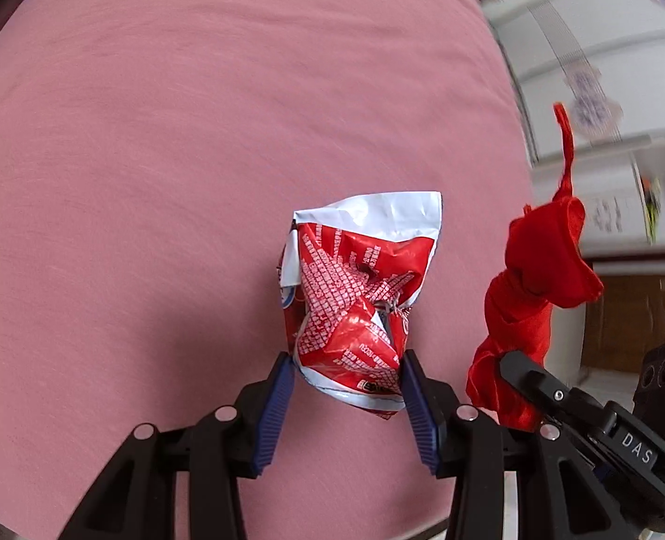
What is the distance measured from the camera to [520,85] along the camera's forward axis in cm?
118.1

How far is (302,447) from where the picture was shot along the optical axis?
0.197 m

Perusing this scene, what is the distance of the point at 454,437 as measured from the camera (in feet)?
0.213

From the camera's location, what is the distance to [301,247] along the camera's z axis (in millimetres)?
104

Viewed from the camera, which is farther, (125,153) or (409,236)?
(125,153)

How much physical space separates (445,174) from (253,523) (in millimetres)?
389

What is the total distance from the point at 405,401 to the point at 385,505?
0.239 meters

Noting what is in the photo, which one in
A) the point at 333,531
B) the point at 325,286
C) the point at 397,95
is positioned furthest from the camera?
the point at 397,95

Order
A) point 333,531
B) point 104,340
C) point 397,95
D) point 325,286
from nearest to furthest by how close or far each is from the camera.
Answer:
point 325,286
point 104,340
point 333,531
point 397,95

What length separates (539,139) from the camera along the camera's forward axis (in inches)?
44.83

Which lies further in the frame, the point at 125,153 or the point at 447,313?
the point at 447,313

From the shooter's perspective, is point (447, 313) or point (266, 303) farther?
point (447, 313)

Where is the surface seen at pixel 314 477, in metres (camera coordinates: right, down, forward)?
(-0.018, 0.175, 0.199)

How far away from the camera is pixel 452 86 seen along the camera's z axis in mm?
309

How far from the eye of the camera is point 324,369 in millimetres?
102

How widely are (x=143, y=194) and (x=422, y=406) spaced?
7.83 inches

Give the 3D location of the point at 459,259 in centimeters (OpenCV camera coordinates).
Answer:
(13.3, -1.2, 28.3)

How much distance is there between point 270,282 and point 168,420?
125 millimetres

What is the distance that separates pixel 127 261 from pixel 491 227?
37.0cm

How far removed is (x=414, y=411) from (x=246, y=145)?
0.651 feet

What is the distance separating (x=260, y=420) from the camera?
72 millimetres

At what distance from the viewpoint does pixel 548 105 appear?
1.047m

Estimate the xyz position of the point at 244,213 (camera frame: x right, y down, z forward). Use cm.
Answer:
(-6.1, -3.9, 19.1)
